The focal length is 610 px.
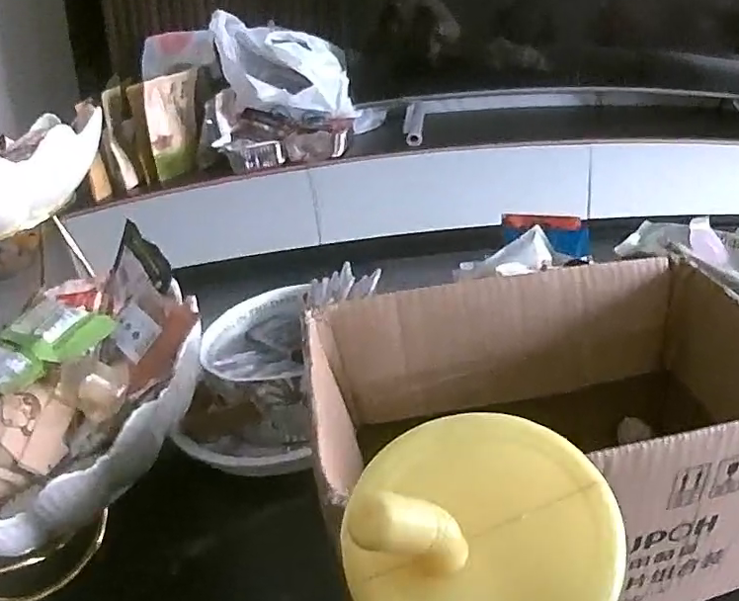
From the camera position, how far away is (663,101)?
5.179ft

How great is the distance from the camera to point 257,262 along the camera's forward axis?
1509 millimetres

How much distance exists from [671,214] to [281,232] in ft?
3.128

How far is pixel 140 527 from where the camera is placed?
0.414 meters

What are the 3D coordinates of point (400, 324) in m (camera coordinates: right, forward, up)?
(0.017, 0.334, -0.013)

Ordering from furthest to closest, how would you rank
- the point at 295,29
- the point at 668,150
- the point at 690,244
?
the point at 295,29, the point at 668,150, the point at 690,244

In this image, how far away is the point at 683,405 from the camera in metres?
0.339

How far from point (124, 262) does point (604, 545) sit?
0.493m

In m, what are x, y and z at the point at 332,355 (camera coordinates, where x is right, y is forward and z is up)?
(-0.020, 0.330, -0.029)

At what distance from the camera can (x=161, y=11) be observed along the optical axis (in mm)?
1556

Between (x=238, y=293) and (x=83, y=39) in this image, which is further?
(x=83, y=39)

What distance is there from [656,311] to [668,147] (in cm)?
117.0

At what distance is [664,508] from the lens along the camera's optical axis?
8.74 inches

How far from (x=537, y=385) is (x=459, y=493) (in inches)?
10.69

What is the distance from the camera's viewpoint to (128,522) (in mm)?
419

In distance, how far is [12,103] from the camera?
2.667 metres

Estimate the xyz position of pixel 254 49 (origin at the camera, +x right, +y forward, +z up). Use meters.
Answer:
(-0.300, 1.414, 0.627)

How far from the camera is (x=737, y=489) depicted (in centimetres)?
22.3

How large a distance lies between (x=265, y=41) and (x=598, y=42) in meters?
0.860

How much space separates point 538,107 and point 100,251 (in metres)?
1.231

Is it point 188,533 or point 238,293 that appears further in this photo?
point 238,293

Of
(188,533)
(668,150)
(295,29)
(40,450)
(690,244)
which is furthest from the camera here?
(295,29)

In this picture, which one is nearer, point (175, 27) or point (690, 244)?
point (690, 244)
